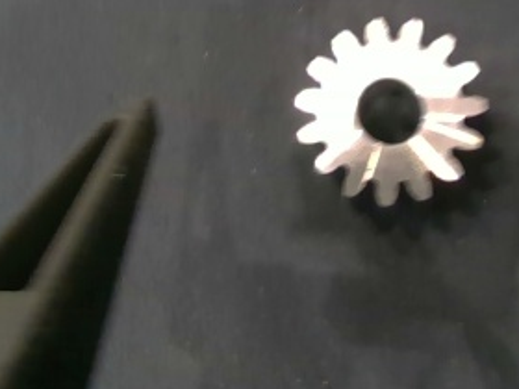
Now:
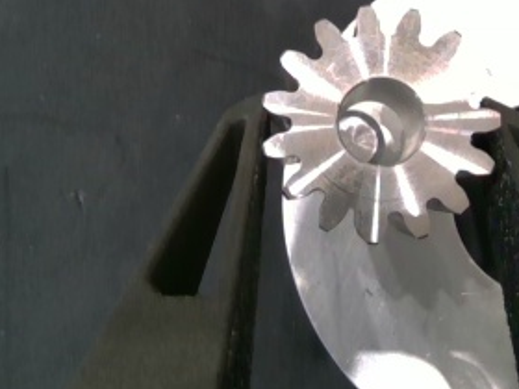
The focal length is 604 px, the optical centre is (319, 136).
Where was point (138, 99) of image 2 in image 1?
out of view
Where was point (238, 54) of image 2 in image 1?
out of view
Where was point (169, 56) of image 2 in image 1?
out of view
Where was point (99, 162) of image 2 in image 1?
out of view
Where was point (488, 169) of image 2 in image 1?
on the gripper
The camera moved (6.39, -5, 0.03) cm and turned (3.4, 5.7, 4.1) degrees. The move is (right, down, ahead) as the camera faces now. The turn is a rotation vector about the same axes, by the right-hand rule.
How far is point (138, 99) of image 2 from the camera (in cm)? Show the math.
In image 1: out of view, so can't triangulate
Depth ≈ 16.5 cm
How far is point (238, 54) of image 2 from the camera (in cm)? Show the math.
In image 1: out of view, so can't triangulate
Depth ≈ 16.6 cm
